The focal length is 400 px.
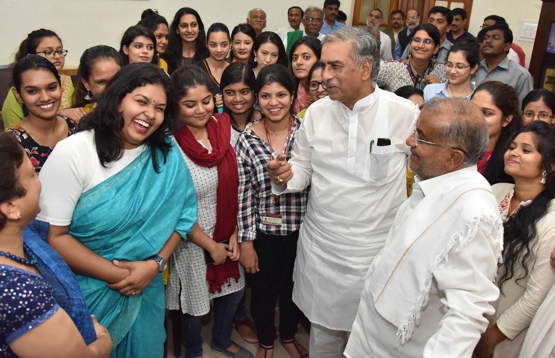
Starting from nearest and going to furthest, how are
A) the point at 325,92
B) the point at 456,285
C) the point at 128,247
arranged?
1. the point at 456,285
2. the point at 128,247
3. the point at 325,92

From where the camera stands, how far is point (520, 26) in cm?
614

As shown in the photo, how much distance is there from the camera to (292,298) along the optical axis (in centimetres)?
219

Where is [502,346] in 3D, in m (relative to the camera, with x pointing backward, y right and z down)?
(-1.74, 0.97, 0.72)

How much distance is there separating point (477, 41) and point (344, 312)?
403cm

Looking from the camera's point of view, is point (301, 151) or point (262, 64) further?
point (262, 64)

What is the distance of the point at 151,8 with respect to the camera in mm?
5258

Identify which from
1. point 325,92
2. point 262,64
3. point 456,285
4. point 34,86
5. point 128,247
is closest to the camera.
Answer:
point 456,285

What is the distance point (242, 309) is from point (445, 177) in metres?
1.79

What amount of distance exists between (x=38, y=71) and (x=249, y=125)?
3.59ft

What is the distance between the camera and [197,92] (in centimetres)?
200

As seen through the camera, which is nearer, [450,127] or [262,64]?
[450,127]

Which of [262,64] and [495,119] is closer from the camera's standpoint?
[495,119]

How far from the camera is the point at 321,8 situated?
7.25 m

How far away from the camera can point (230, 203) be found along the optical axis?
2.15 m

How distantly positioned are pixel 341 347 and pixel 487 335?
752 millimetres

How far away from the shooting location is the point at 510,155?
5.91ft

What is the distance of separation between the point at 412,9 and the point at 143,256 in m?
6.93

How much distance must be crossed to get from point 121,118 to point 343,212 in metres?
1.04

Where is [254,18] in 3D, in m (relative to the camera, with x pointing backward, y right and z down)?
(-5.69, -0.32, -2.25)

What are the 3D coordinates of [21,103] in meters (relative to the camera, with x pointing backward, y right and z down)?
(-2.34, -1.47, -0.43)

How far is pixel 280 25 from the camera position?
672cm

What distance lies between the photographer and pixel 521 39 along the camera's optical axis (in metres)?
6.17
